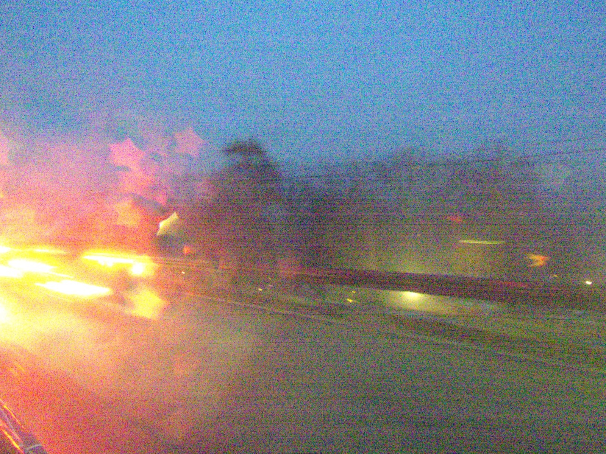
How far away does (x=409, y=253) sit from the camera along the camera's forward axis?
2052 inches

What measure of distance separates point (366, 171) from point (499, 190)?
16.6m

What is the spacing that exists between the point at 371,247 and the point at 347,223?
4.36 meters

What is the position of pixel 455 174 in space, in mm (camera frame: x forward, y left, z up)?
(50879, -20485, 6850)

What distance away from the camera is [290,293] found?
55.1 metres

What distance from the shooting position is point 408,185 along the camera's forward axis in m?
50.4

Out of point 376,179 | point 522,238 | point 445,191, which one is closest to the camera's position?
point 522,238

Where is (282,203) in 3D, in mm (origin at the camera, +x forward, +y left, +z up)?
(32842, 1785, 1989)

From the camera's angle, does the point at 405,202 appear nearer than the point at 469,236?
No

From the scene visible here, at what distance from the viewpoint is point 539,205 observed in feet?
143

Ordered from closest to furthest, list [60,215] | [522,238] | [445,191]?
1. [60,215]
2. [522,238]
3. [445,191]

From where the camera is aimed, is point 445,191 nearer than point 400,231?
No

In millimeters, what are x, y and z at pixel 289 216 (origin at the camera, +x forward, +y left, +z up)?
(36576, 1316, 1027)

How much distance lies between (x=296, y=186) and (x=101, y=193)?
108 ft

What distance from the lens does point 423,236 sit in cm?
5804

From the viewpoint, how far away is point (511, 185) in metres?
50.9

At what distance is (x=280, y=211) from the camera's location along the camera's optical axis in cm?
3389

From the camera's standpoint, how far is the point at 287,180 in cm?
3380

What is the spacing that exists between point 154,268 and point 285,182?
2791cm

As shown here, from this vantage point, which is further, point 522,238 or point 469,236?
point 522,238

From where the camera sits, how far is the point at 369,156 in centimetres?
5880

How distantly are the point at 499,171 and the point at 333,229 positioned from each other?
21245 mm

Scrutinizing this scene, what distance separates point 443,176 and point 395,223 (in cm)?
895
